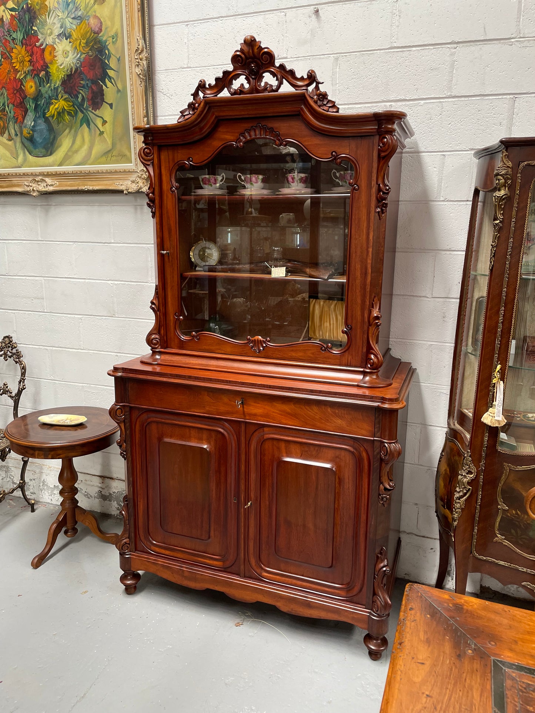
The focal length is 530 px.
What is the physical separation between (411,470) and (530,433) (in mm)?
694

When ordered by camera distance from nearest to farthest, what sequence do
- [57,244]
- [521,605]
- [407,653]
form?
[407,653] → [521,605] → [57,244]

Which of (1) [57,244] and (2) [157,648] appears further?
(1) [57,244]

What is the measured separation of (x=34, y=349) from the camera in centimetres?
298

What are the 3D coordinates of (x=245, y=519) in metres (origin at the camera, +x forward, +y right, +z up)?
(2.05, -0.09, -0.63)

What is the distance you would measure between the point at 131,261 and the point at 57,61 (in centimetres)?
100

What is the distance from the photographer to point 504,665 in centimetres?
100

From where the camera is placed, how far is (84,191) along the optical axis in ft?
8.64

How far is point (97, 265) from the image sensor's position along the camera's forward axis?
2.73 metres

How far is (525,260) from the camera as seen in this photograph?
5.49 feet

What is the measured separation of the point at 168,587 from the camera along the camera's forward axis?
238cm

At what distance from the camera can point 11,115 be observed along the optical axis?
271 centimetres

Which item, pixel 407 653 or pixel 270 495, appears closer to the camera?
pixel 407 653

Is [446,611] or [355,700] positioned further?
[355,700]

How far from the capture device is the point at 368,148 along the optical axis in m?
1.71

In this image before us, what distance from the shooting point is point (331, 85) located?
7.15 feet

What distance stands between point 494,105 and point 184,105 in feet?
4.30

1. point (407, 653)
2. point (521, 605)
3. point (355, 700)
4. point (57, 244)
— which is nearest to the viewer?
point (407, 653)

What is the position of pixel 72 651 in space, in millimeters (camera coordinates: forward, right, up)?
(1999, -736, -1114)

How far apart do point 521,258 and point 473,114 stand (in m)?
0.73

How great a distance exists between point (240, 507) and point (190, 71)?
190 centimetres

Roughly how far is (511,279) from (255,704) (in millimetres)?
1624

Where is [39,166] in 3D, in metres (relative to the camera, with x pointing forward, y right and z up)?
(2.71, -1.17, 0.97)
